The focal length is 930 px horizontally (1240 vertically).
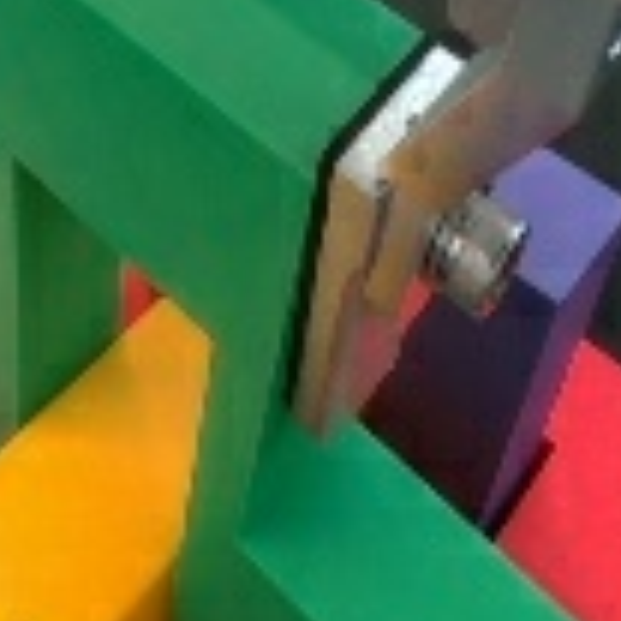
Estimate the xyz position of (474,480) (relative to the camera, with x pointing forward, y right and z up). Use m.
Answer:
(0.205, 0.034, -0.027)

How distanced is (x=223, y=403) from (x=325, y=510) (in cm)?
2.7

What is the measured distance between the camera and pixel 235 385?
0.127 m

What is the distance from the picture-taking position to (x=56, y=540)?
0.162m

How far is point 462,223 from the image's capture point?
10.8cm

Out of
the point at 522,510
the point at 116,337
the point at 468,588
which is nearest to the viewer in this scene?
the point at 468,588

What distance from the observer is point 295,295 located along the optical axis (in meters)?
0.116

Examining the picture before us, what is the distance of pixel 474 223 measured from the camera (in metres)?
0.108

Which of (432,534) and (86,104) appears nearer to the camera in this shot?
(86,104)

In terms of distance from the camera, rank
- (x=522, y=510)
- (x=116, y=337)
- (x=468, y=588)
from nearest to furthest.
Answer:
(x=468, y=588)
(x=116, y=337)
(x=522, y=510)

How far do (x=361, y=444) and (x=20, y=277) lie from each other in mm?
60

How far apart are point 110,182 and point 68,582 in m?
0.060

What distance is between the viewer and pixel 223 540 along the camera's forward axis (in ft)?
0.470

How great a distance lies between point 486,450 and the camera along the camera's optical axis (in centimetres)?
20.1

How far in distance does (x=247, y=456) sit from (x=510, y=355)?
2.93 inches

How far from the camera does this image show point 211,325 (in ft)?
0.410

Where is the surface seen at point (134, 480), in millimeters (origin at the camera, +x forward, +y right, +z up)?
(172, -33, -24)

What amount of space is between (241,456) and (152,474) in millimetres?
46

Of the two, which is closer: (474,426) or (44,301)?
(44,301)

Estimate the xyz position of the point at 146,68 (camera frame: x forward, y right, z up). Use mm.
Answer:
(113, -20, 22)

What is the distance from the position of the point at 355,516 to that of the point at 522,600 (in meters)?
0.026

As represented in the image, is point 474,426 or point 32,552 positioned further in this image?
point 474,426

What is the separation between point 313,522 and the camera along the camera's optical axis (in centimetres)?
14.6
